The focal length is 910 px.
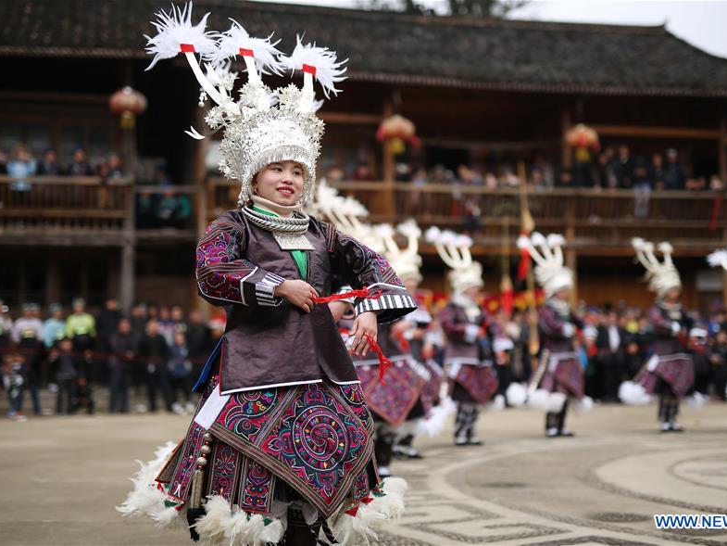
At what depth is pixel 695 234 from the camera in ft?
70.2

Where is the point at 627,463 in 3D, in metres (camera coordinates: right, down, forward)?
(2.53, 1.82, 8.62)

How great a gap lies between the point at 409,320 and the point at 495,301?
466 inches

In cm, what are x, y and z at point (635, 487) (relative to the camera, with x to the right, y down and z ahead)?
(214, 168, 707)

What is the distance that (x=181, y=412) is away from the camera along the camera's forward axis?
1605 centimetres

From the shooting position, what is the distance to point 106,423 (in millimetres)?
13747

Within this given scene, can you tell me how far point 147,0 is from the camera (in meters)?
21.9

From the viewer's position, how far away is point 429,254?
21205 mm

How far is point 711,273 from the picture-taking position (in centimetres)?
2316

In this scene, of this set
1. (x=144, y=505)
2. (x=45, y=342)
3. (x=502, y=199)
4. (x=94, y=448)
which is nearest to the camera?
(x=144, y=505)

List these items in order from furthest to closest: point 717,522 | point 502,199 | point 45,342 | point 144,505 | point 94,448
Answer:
point 502,199, point 45,342, point 94,448, point 717,522, point 144,505

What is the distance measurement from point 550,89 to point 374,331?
17625 millimetres

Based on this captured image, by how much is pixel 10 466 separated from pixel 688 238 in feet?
56.1

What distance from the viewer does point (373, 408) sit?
788 centimetres

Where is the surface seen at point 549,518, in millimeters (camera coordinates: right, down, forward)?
(1188, 1566, 5748)

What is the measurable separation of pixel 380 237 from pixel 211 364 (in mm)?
6165

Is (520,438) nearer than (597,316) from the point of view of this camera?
Yes

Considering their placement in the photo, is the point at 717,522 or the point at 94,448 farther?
the point at 94,448

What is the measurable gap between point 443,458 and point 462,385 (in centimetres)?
153

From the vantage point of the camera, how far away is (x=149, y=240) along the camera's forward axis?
1939cm

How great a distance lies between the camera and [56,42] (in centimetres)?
1852

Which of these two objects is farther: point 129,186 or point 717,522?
point 129,186

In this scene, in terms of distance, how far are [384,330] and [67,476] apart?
3.05 meters
